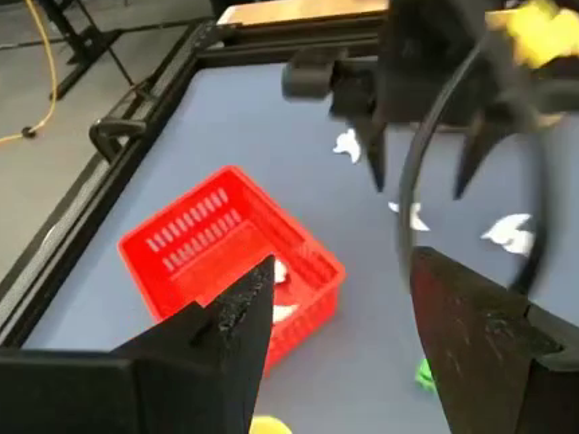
[INFO] fingertips to the red plastic basket at (194, 247) along approach axis (cm): 24
[INFO] the red plastic basket at (194, 247) left/right of gripper: left
